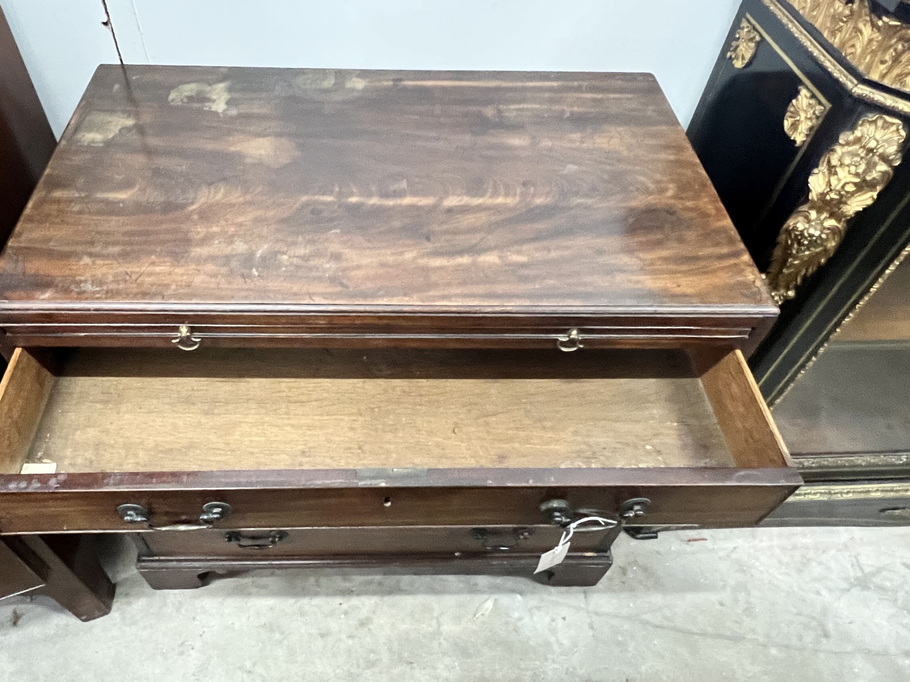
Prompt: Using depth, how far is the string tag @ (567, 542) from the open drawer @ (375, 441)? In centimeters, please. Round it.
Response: 22 cm

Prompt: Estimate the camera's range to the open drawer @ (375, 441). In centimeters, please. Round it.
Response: 82 cm

